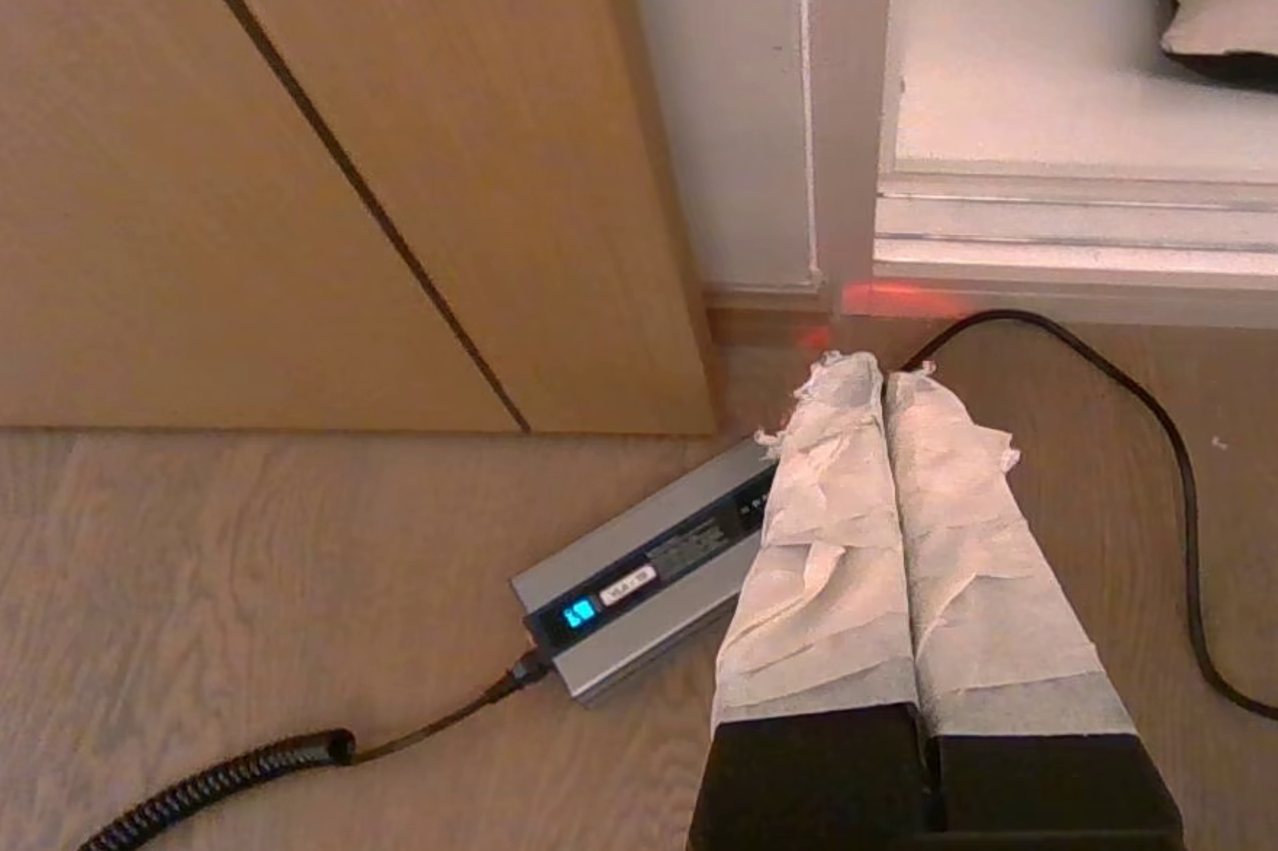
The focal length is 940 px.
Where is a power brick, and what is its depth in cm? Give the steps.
Location: (646, 590)
Opposite edges: (627, 511), (695, 623)
Size in pixels = √((695 - 627)² + (623 - 511)²) = 131 px
Physical size ≈ 10.0 cm
Depth = focal length × physical size / size in pixels = 940 × 10.0 / 131 = 71.8 cm
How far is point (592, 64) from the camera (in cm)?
42.7
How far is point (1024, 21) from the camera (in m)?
0.879
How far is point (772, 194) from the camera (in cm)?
69.5
